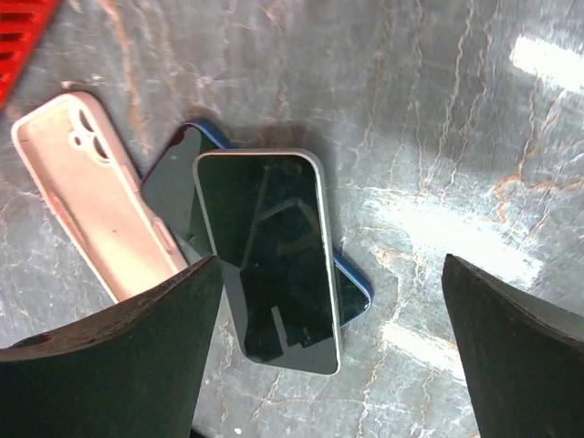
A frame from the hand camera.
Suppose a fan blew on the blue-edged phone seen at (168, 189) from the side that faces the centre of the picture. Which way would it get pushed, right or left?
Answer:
left
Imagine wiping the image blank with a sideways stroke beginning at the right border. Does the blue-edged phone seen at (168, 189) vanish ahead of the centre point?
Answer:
no
